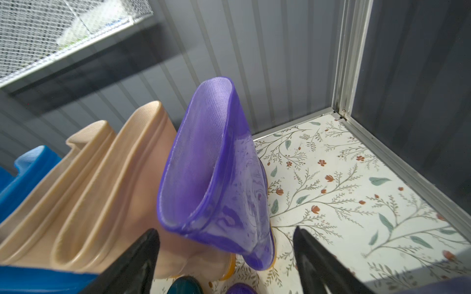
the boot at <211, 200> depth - 95 mm
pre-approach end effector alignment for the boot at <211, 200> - left by 10 mm, up by 18 mm
